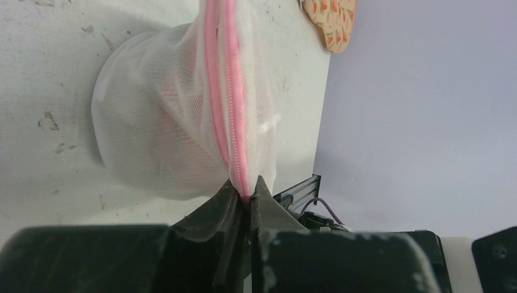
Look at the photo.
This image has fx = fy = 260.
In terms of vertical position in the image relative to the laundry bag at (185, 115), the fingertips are further down.
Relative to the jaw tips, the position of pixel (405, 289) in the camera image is lower.
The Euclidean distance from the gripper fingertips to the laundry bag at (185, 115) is 2.0 inches.
